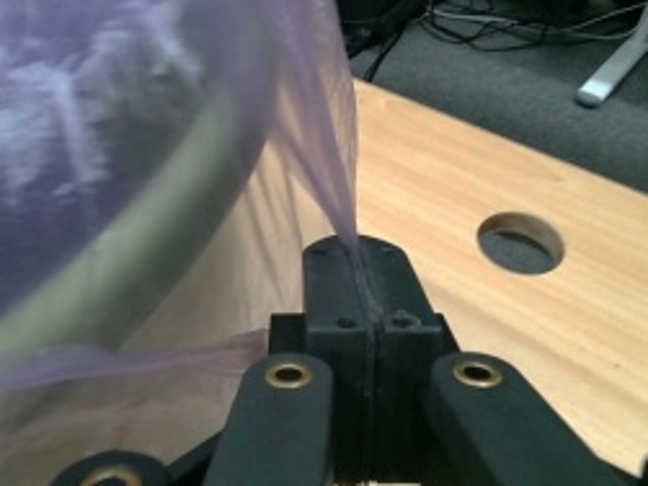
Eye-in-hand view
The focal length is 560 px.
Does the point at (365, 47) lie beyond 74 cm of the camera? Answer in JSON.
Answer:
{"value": true}
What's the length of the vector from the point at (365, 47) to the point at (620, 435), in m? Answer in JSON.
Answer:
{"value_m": 1.576}
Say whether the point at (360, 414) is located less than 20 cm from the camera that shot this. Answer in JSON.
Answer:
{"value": true}
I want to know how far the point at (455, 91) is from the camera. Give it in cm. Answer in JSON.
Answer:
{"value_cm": 156.5}
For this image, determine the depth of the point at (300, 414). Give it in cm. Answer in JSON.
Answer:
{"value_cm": 6.2}
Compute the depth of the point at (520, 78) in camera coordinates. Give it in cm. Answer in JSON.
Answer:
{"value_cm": 160.2}
